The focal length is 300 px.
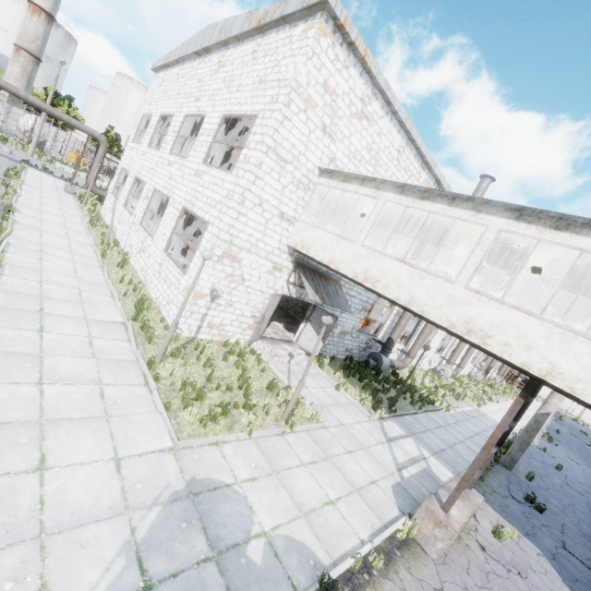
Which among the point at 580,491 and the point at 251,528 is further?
the point at 580,491

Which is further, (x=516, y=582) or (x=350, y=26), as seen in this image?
(x=350, y=26)

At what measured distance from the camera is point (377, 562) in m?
5.49

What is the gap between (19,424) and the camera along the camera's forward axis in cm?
478

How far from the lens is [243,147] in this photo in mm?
10164

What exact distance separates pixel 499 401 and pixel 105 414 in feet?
123

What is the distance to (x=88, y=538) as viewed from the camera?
3.84 m

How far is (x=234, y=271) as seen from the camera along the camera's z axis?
10.5 m

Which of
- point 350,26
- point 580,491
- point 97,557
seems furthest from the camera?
point 580,491

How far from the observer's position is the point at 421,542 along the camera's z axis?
6539mm

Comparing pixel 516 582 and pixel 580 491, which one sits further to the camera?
pixel 580 491

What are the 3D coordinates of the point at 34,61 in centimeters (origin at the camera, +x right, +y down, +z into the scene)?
(-6809, -6110, 7712)

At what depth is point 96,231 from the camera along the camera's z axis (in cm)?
1652

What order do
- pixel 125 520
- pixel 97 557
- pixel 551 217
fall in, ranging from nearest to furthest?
pixel 97 557 → pixel 125 520 → pixel 551 217

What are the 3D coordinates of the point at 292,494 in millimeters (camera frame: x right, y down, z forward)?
(-67, 4148, 6160)

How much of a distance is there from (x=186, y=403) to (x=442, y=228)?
1025cm

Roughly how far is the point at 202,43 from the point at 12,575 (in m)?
19.2

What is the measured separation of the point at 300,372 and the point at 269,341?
1.92 m

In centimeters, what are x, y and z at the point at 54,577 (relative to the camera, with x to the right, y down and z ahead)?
(-274, 321, 337)

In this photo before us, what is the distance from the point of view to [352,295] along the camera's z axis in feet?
50.9

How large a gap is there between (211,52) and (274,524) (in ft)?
61.1

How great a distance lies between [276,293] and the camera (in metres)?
12.2

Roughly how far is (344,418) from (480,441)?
10.1m
